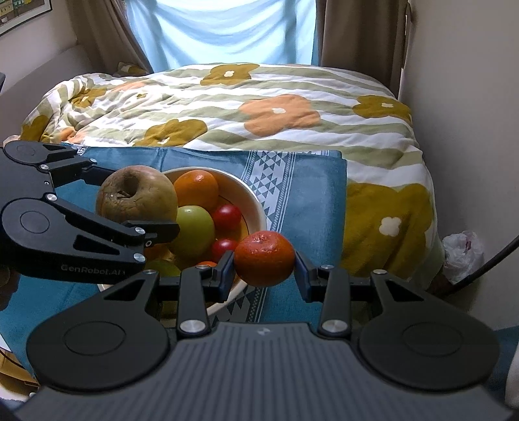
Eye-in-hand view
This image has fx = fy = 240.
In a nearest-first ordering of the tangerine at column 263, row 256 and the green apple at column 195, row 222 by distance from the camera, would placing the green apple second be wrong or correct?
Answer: correct
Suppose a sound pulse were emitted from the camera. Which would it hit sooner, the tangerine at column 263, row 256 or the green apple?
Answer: the tangerine
